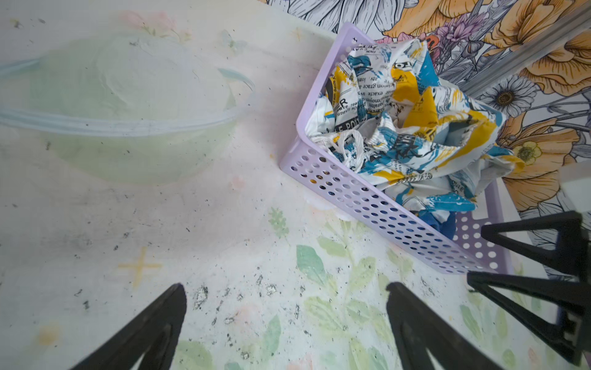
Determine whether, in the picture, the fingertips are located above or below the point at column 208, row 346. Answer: above
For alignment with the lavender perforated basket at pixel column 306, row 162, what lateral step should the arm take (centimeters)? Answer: right by 2.4cm
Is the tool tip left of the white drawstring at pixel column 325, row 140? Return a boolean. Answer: true
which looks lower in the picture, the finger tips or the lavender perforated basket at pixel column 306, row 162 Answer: the finger tips
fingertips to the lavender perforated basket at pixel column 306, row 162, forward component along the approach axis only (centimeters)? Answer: ~16.0cm
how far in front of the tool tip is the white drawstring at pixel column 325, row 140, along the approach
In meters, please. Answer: ~0.170m
